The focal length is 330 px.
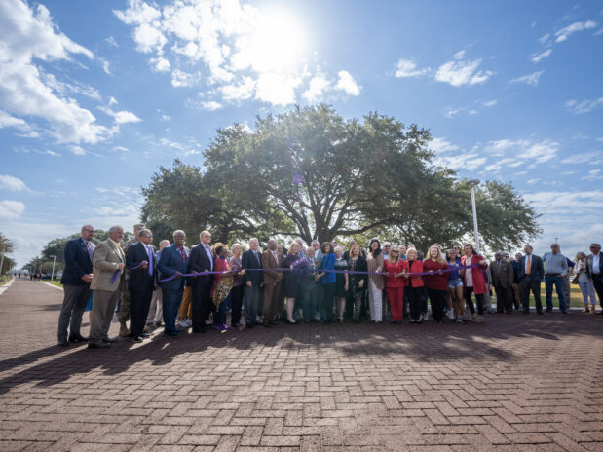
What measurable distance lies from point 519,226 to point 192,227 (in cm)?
2250

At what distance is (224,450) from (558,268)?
12.4 meters

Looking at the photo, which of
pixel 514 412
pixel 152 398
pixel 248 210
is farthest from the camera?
pixel 248 210

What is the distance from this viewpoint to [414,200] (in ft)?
59.4

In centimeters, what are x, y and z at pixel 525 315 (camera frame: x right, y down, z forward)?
(720, 285, 1037)

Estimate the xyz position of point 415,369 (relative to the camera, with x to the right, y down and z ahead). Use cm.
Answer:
(151, 190, 434)

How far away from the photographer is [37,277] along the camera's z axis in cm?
7581

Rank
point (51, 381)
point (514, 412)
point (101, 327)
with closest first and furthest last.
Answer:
1. point (514, 412)
2. point (51, 381)
3. point (101, 327)

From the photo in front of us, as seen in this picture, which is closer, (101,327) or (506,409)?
(506,409)

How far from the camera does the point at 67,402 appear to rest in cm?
345

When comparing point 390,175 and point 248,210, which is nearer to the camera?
point 390,175

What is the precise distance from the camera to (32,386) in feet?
13.2

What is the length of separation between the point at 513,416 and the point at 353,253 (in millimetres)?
6260

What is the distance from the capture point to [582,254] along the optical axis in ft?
35.7

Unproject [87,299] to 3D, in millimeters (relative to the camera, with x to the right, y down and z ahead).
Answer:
(-4246, 1455, 6795)

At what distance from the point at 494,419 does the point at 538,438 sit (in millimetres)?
384

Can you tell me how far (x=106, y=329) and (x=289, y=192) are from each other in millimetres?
13293

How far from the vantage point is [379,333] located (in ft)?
23.3

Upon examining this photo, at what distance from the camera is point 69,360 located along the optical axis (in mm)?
5228

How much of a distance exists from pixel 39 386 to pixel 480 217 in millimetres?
21204

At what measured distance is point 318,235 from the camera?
22.5m

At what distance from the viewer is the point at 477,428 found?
2677 millimetres

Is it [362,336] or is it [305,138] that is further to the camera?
[305,138]
